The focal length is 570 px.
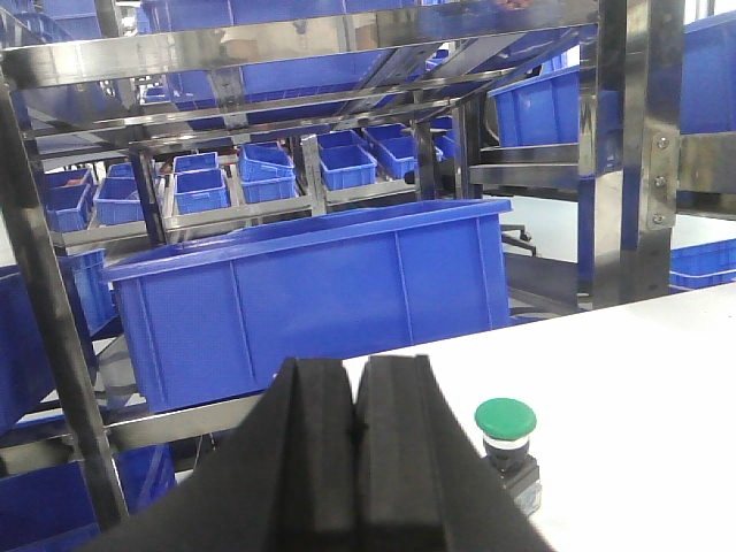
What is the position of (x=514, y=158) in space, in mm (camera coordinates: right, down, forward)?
(334, -192, 1192)

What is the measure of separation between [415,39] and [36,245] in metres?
0.440

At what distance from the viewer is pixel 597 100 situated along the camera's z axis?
2.143 feet

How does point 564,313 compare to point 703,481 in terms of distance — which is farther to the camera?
point 564,313

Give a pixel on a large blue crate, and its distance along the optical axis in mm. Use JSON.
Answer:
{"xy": [312, 293], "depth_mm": 649}

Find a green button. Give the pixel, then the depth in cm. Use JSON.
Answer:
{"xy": [506, 442], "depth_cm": 33.4}

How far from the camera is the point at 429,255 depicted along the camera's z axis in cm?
66.9

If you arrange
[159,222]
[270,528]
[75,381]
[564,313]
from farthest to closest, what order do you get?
1. [159,222]
2. [564,313]
3. [75,381]
4. [270,528]

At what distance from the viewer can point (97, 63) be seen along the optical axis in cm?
54.5

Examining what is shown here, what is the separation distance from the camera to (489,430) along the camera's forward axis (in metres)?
0.335

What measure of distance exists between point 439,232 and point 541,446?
29.5cm

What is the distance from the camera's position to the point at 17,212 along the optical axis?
56.7 centimetres

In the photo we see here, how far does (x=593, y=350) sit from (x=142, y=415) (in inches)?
19.21

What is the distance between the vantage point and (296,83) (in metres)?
0.760

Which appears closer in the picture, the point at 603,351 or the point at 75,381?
the point at 603,351

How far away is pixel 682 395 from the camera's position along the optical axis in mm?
467

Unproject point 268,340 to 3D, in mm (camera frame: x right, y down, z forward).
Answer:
(-98, 103, 647)

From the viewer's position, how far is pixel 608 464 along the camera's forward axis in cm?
39.7

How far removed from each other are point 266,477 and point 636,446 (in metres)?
0.414
